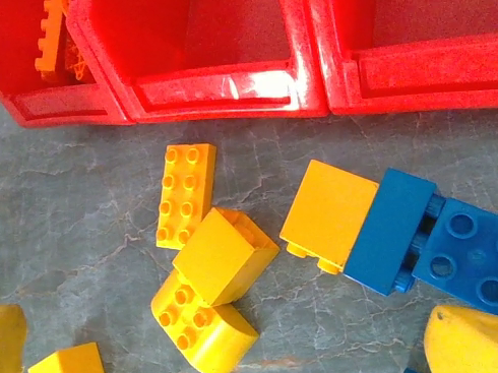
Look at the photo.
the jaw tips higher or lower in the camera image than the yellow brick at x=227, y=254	lower
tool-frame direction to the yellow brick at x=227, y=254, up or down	down
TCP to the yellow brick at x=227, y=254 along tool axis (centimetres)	8.7
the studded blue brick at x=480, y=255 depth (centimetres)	13.2
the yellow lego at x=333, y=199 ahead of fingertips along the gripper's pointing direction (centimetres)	8.0
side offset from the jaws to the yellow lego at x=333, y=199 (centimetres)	right by 4.6
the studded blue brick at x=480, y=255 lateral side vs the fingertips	right
